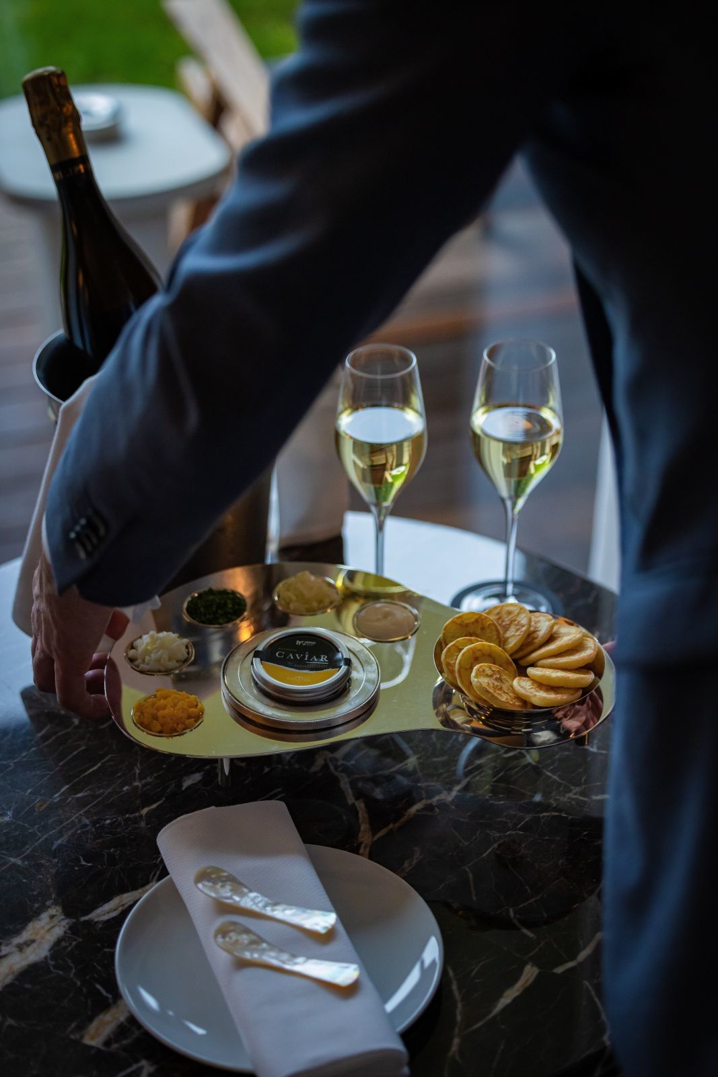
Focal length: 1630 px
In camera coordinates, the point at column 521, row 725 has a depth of 1.13 m.
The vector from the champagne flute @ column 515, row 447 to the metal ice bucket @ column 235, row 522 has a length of 0.23 m.
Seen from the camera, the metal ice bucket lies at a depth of 1.30 m.
